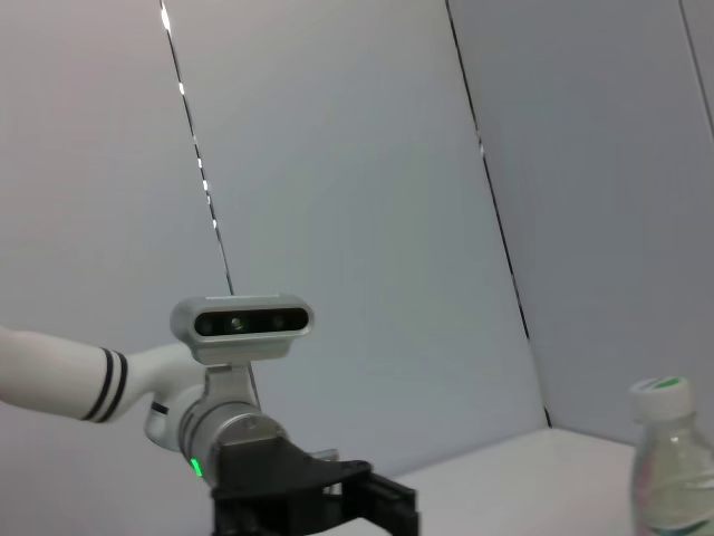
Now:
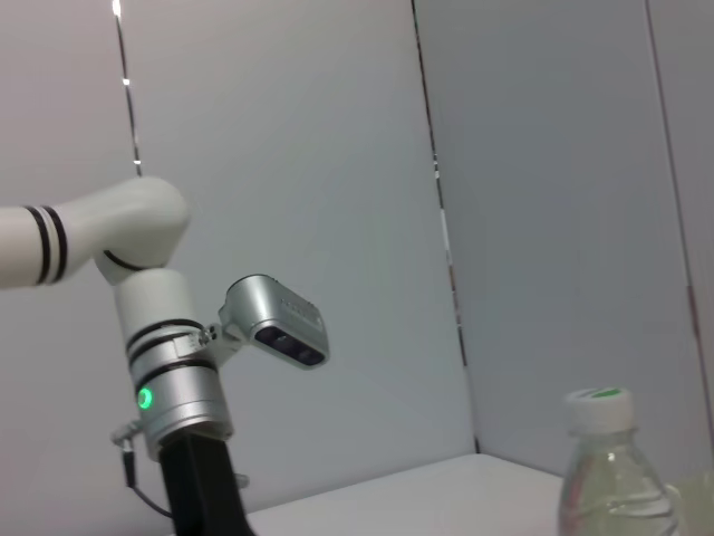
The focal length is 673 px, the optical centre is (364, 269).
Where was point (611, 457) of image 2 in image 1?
[675, 439]
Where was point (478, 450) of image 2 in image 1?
[549, 423]
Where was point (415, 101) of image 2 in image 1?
[458, 93]
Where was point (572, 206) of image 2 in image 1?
[623, 187]
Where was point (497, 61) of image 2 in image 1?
[536, 51]
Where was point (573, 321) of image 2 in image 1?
[633, 297]
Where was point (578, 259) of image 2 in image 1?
[632, 238]
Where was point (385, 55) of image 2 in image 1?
[425, 52]
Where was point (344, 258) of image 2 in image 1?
[403, 253]
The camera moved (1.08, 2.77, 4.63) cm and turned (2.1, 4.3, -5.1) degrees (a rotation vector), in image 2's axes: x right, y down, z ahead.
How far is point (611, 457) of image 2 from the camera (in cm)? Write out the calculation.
Same point in image 1: (675, 439)
Lens distortion: small
Corrected for the turn = (675, 439) rotated by (-2.1, -4.3, 5.1) degrees = (602, 484)
Disparity in y = 484 - 457 = 27 px
Pixels from centre = 484 - 269 = 215 px
Depth = (focal length × move down - pixels from centre × move ahead) / disparity = (673 × 2.77 - 215 × 4.63) / 27 = (1864.21 - 995.45) / 27 = 868.76 / 27 = 32.2 cm
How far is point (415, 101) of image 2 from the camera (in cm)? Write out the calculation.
Same point in image 1: (458, 93)
Lens distortion: small
Corrected for the turn = (458, 93) rotated by (-2.1, -4.3, 5.1) degrees = (420, 127)
Disparity in y = 127 - 101 = 26 px
Pixels from centre = 127 - 269 = -142 px
Depth = (focal length × move down - pixels from centre × move ahead) / disparity = (673 × 2.77 - (-142) × 4.63) / 26 = (1864.21 - (-657.46)) / 26 = 2521.67 / 26 = 97.0 cm
